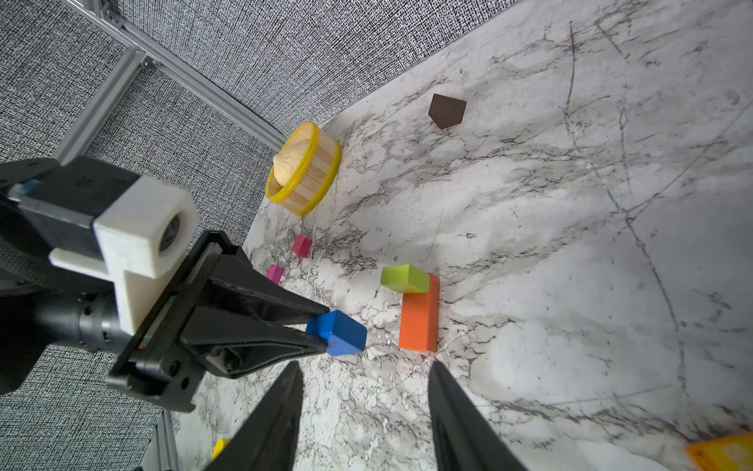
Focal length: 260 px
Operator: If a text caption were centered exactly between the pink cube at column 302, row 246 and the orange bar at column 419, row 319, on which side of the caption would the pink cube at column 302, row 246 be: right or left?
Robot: Left.
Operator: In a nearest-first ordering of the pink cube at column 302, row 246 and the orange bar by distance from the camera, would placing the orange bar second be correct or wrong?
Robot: Wrong.
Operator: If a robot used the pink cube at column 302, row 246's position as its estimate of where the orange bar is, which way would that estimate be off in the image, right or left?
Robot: Left.
